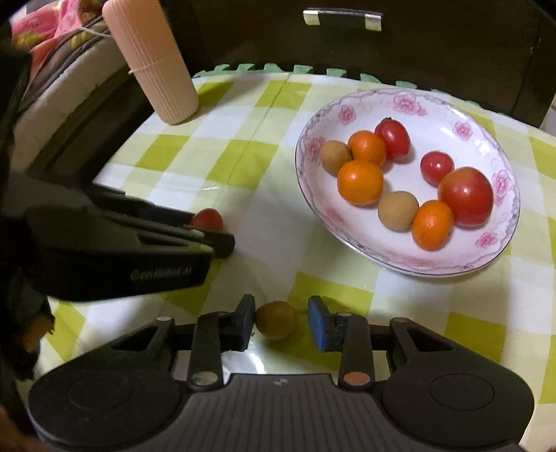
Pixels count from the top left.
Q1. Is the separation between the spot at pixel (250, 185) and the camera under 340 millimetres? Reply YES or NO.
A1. YES

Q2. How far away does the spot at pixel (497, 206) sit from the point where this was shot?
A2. 147 millimetres

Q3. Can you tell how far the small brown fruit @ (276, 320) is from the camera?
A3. 133 millimetres

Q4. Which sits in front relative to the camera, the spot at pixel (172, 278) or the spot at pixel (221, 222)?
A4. the spot at pixel (172, 278)

